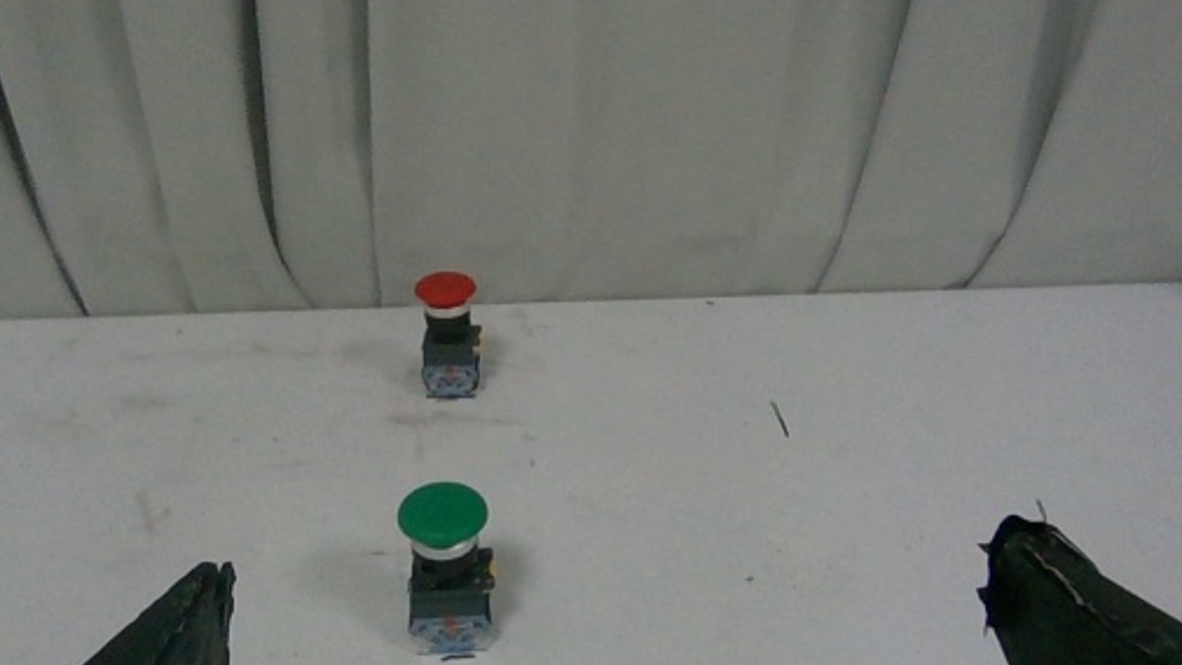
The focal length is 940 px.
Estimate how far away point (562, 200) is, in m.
0.655
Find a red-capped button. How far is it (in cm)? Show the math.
Position in the image: (441, 289)
Edge pixels: (415, 290), (473, 290)
Span in pixels = 473 − 415 = 58 px
Real span ≈ 3.6 cm
Depth = focal length × real span / span in pixels = 940 × 3.6 / 58 = 58.3 cm
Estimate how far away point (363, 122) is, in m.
0.615
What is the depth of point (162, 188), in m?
0.638
